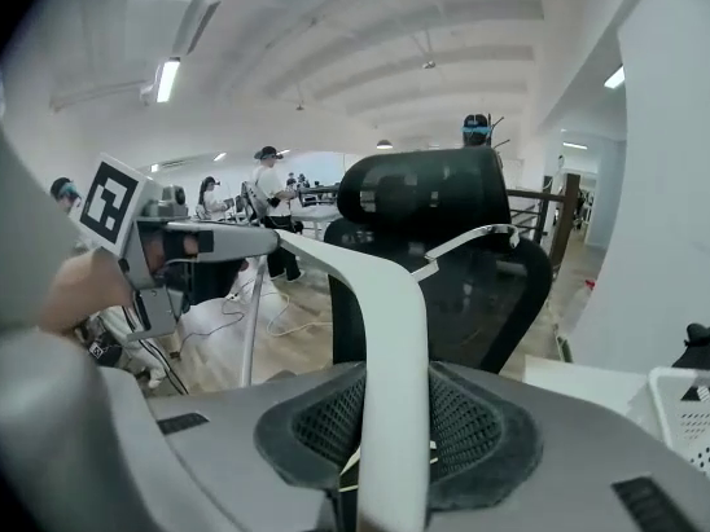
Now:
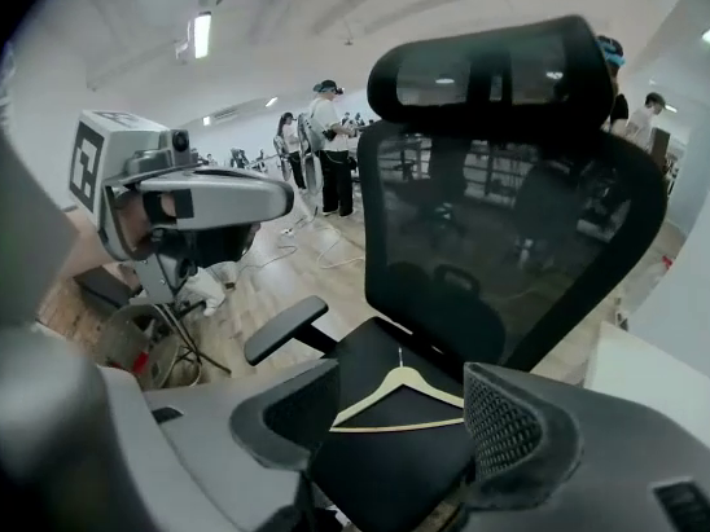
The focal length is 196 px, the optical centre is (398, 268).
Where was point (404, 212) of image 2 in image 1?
hidden
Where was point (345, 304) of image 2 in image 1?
[304, 370]
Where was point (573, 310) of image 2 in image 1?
[504, 348]
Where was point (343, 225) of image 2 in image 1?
[292, 290]
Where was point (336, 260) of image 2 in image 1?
[287, 327]
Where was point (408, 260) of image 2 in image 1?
hidden
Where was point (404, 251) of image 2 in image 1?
hidden
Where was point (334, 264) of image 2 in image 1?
[286, 331]
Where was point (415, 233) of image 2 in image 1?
hidden
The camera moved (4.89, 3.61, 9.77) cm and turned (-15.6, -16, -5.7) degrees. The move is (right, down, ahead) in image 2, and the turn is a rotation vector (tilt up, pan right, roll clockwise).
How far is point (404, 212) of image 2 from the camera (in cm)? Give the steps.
In image 1: hidden, so can't triangulate
Depth by eye ≈ 39.3 cm
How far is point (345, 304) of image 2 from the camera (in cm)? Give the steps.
In image 1: (304, 370)
Lens distortion: too large to triangulate
Depth by eye ≈ 132.6 cm
